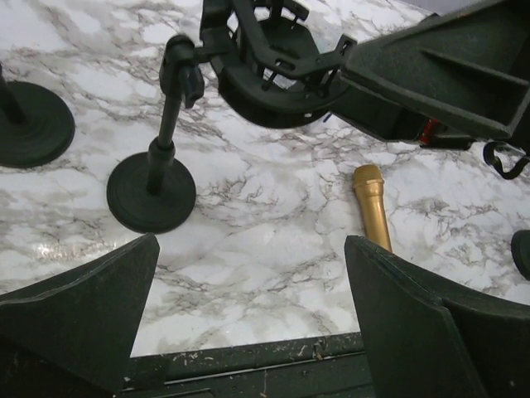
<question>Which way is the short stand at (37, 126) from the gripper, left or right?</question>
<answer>left</answer>
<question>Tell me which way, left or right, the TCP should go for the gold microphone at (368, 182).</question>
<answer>right</answer>
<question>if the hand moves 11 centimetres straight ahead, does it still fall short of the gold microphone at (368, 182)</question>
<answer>Yes</answer>
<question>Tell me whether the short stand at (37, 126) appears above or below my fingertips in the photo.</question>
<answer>Above</answer>
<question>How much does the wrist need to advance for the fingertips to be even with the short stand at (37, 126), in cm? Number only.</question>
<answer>23.2</answer>
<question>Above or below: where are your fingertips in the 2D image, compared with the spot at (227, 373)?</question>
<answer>Above</answer>
